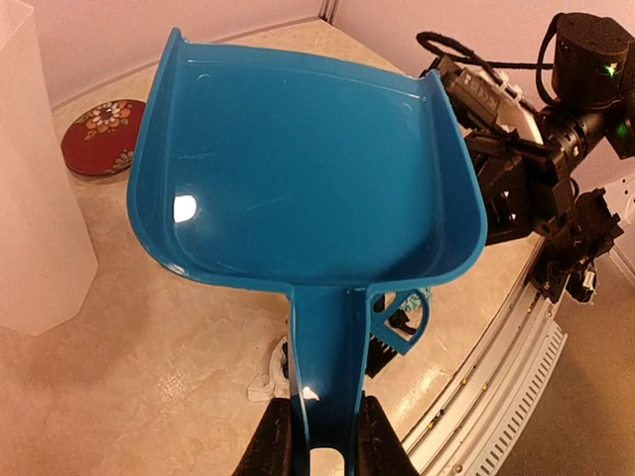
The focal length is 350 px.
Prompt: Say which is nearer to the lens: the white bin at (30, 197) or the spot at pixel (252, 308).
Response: the white bin at (30, 197)

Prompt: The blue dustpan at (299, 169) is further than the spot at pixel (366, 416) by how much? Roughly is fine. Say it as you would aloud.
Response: five centimetres

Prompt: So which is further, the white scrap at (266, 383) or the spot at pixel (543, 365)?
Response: the spot at pixel (543, 365)

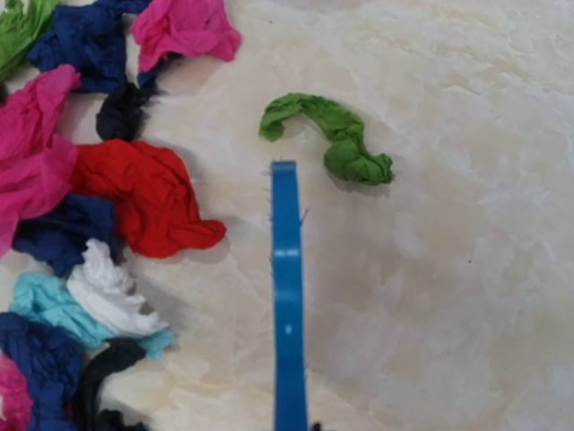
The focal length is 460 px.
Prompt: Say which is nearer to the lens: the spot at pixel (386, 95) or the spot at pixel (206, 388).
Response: the spot at pixel (206, 388)

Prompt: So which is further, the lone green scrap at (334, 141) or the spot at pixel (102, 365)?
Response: the lone green scrap at (334, 141)

